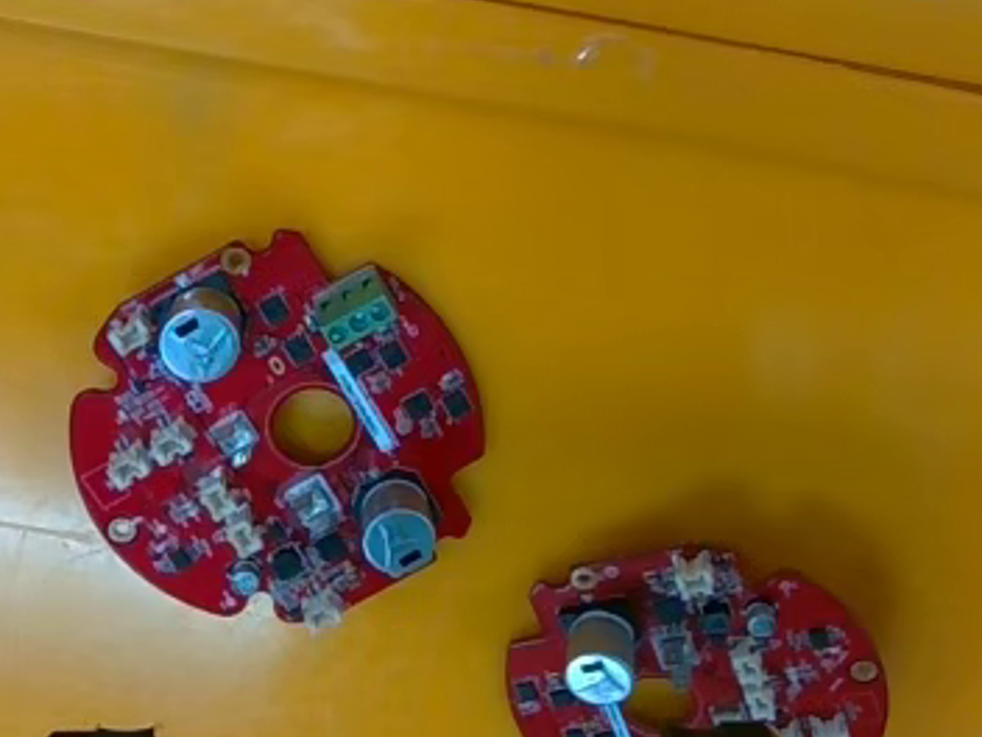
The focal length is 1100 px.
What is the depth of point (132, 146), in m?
0.23
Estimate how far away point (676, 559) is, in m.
0.25
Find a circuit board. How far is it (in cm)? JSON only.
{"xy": [199, 489], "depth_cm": 24.8}
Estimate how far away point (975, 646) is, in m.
0.27
